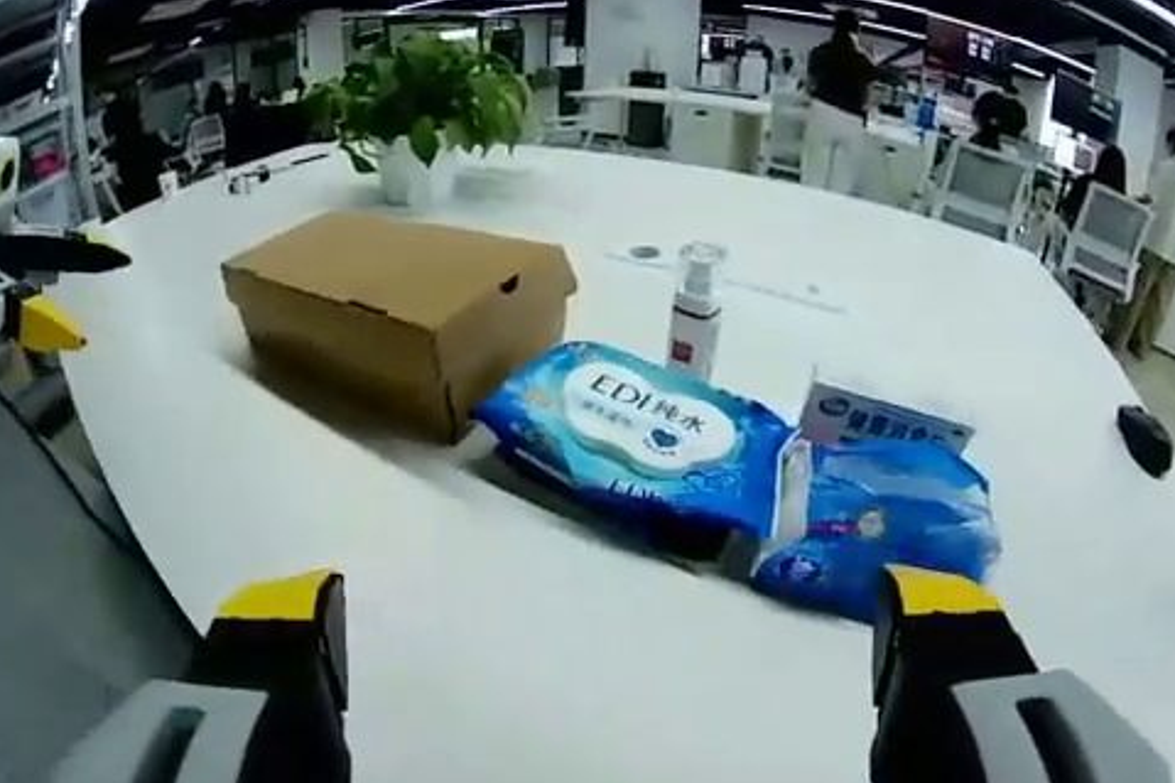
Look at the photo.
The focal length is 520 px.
Query: If this scene were split into depth-ordered layers for compositing, would the layer for the small spray bottle seen at (697,310) sit below the layer for the potted plant seen at (425,101)?
Result: No.
Query: If the aim is to nudge the blue wipes pack seen at (639,435) so it ends up nearer the potted plant seen at (425,101), should the gripper contact the blue wipes pack seen at (639,435) on its left or right side from the camera's perspective?
Result: Right.
Query: Scanning the image from left to right, is the small spray bottle seen at (697,310) passed before the potted plant seen at (425,101)?
Result: No.
Query: Measuring distance in pixels from the image's bottom edge, which of the potted plant seen at (425,101) or the small spray bottle seen at (697,310) is farther?
Result: The potted plant.
